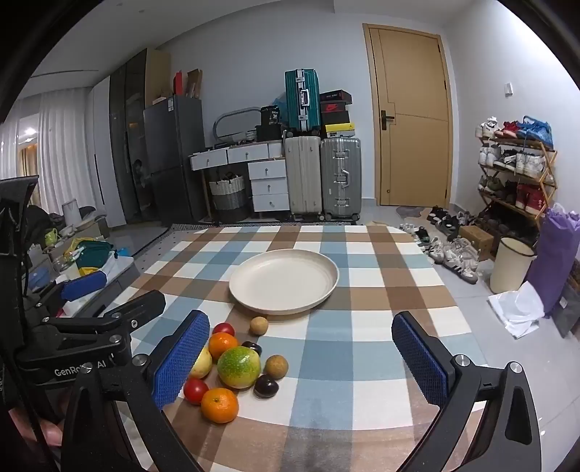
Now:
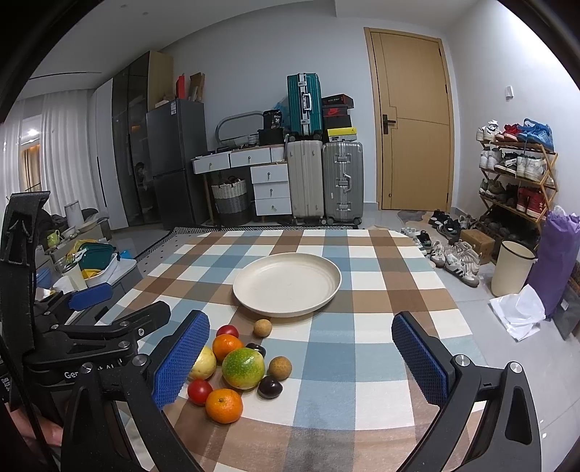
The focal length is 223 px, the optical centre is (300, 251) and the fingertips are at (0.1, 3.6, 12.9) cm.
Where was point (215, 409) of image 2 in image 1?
[211, 408]
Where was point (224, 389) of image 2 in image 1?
[219, 388]
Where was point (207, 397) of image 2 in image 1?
[202, 397]
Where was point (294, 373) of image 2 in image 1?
[291, 371]
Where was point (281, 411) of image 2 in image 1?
[278, 410]
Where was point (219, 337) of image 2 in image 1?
[215, 335]
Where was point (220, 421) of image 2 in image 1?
[216, 421]
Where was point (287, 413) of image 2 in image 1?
[284, 413]
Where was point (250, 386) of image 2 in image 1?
[246, 385]
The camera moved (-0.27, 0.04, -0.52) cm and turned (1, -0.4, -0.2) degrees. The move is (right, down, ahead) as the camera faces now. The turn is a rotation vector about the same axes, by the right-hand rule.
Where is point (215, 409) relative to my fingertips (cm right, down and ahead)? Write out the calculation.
Match in image 1: (211, 408)
Lens distortion: too large to triangulate
Depth ≈ 16.2 cm
Right of the camera ≈ -8.1 cm
Down from the camera ≈ 15.0 cm
From the fingertips = (right, down, depth) − fingertips = (-8.1, 15.0, 16.2) − (0.1, 3.6, 12.9) = (-8.2, 11.4, 3.3) cm
Between the fingers? no
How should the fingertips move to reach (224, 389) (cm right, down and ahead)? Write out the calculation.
Match in image 1: (219, 388)
Lens distortion: too large to triangulate
Depth ≈ 18.5 cm
Right of the camera ≈ -7.8 cm
Down from the camera ≈ 14.0 cm
From the fingertips = (right, down, depth) − fingertips = (-7.8, 14.0, 18.5) − (0.1, 3.6, 12.9) = (-7.9, 10.4, 5.6) cm
Between the fingers? no
